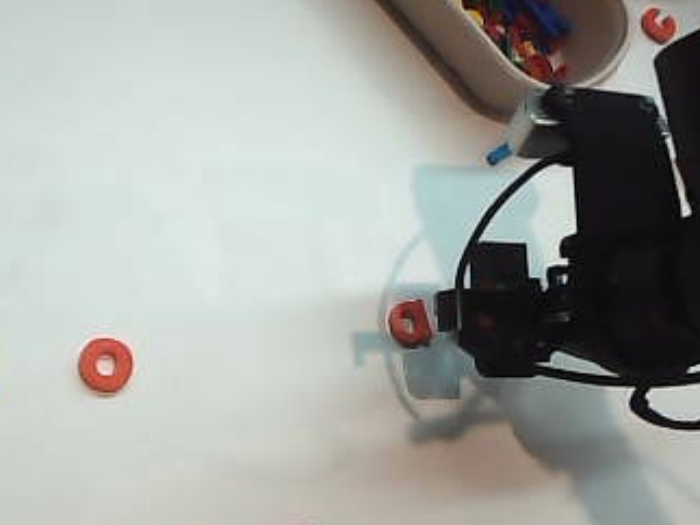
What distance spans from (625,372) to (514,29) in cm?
26.5

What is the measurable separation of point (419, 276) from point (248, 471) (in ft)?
0.49

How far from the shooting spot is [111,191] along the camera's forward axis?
1.557ft

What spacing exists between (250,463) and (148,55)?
0.723 ft

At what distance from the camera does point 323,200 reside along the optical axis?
524mm

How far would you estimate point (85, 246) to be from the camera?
0.46m

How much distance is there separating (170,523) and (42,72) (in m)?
0.23

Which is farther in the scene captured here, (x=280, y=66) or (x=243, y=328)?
(x=280, y=66)

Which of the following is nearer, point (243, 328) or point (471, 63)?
point (243, 328)

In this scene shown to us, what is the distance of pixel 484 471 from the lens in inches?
19.45

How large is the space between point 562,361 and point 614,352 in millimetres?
120

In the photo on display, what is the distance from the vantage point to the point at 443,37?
579mm

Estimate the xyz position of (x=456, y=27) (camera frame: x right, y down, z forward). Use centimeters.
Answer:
(5.8, -12.9, 56.3)

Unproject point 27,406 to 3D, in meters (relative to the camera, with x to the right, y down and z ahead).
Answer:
(-0.140, 0.062, 0.414)

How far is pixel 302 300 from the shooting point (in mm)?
493

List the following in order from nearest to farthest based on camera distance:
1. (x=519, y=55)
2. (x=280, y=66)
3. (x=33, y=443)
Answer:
(x=33, y=443) < (x=280, y=66) < (x=519, y=55)

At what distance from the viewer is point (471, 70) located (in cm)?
57.8

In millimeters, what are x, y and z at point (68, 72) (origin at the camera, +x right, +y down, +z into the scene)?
(-141, -95, 493)

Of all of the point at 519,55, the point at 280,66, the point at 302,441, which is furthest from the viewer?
the point at 519,55

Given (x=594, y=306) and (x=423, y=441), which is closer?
(x=594, y=306)

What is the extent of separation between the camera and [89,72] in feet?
1.63

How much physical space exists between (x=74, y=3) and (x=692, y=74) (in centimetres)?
31.2

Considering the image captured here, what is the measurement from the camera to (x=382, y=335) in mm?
504
